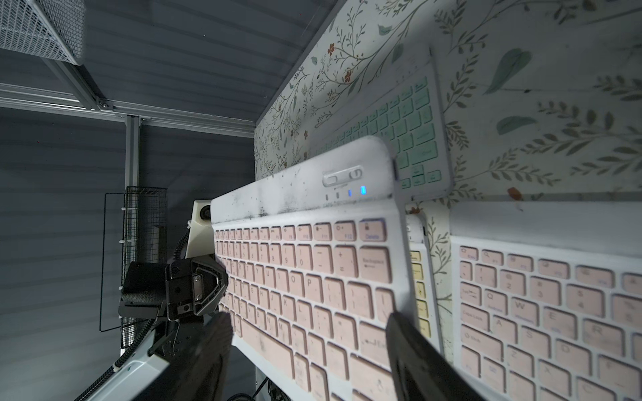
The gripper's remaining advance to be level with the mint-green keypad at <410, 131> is 7.0 inches.
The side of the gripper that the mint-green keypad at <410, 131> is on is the right.
